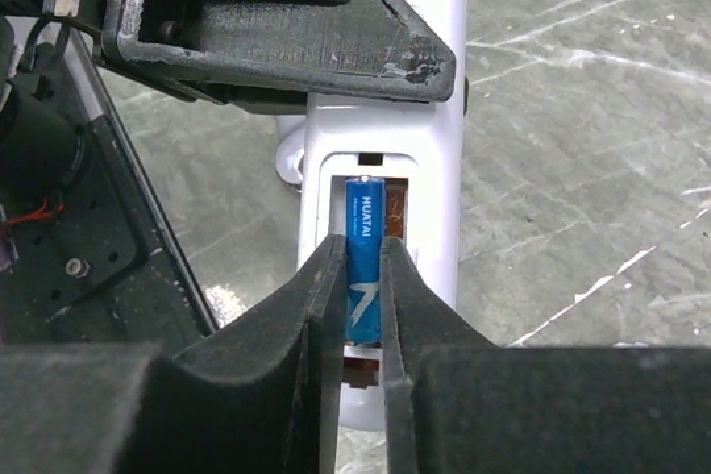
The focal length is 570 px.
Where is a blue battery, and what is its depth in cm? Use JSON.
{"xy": [365, 188], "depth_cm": 14.5}
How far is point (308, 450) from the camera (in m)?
0.07
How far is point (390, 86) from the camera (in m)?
0.14
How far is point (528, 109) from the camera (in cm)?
33.5
